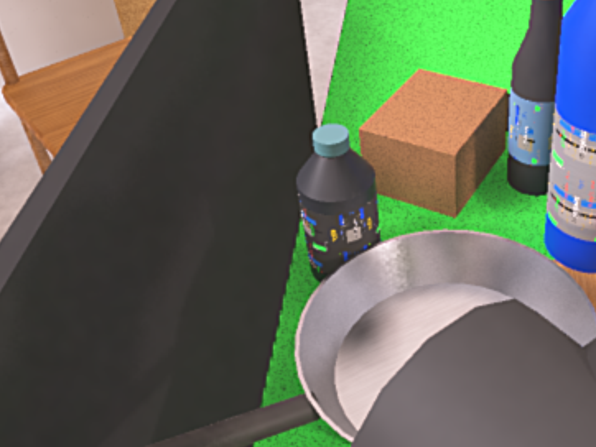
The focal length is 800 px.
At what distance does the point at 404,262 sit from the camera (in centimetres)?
71.6

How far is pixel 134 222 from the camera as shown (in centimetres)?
70.9

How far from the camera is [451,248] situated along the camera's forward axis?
0.71 metres

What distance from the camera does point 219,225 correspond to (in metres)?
0.96

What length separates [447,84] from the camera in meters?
0.83

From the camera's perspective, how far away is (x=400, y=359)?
0.66 metres

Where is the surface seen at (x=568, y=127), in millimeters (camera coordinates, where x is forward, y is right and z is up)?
(628, 222, 78)

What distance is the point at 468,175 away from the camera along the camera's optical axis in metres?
0.79

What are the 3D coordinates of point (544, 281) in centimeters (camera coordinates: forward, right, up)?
(66.9, 21.2, -5.1)

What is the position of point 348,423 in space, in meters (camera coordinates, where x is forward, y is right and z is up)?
(0.615, 0.040, -0.150)

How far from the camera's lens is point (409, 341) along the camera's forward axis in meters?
0.68

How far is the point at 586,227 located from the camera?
67.5 cm
